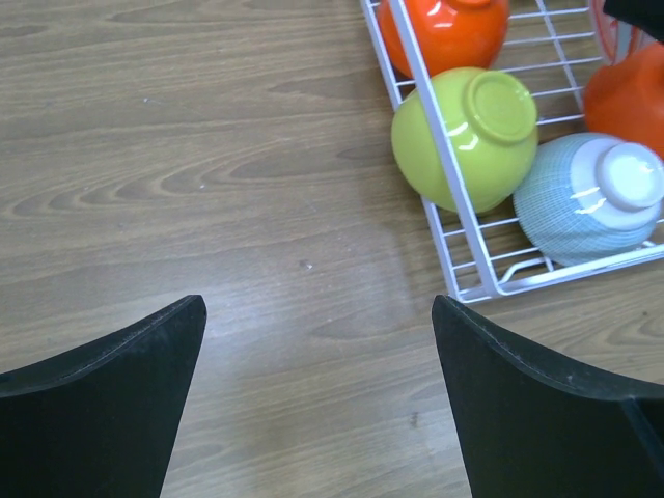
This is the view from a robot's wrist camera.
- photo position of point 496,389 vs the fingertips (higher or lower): lower
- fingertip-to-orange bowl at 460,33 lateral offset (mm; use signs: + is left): -100
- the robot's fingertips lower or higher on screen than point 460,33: lower
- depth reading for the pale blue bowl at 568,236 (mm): 294
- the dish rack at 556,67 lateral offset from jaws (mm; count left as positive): -237
